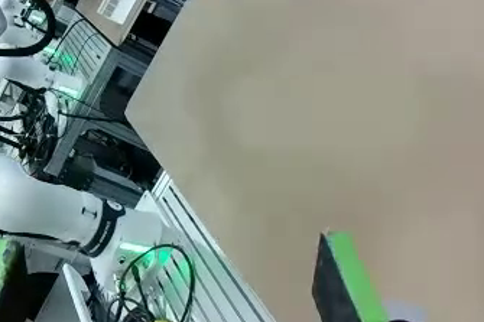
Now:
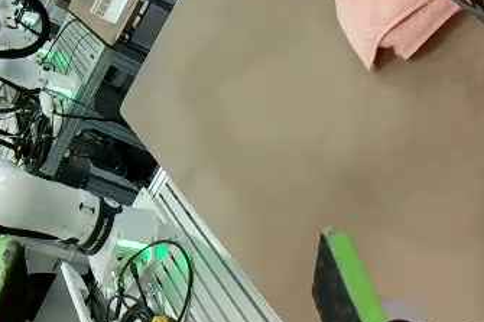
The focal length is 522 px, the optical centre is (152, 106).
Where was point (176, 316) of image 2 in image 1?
[177, 321]
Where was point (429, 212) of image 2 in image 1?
[433, 223]
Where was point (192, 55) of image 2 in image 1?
[198, 58]
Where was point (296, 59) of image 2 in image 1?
[302, 65]
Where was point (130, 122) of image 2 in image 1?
[134, 123]
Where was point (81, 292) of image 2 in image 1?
[82, 293]
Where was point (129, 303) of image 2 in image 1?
[130, 307]
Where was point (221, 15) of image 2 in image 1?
[228, 18]
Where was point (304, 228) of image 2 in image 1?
[306, 236]
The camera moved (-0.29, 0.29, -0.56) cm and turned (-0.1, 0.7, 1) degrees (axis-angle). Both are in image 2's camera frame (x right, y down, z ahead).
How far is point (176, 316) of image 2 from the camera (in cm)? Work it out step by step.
Match in image 1: (177, 321)
Lens distortion: too large to triangulate
Estimated depth ≈ 94.8 cm
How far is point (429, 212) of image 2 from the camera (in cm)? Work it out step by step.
Match in image 1: (433, 223)
Lens distortion: too large to triangulate
Estimated depth ≈ 44.6 cm
